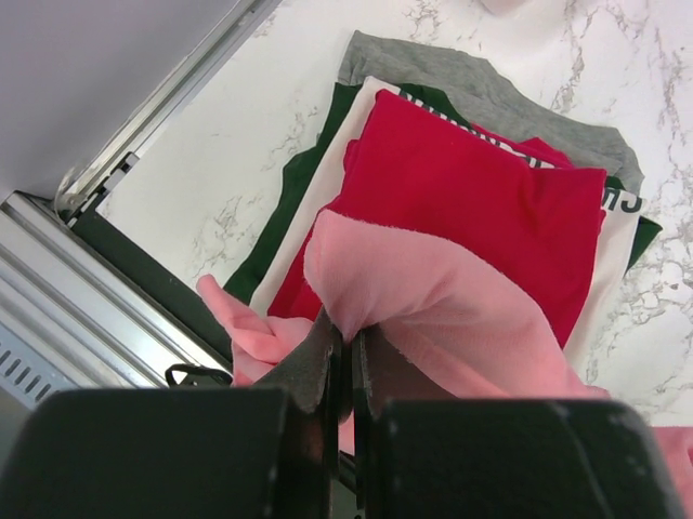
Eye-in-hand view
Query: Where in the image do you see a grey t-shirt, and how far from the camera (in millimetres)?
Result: 487,92, 383 mm
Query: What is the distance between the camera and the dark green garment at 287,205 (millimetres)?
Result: 354 mm
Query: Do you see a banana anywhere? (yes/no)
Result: no
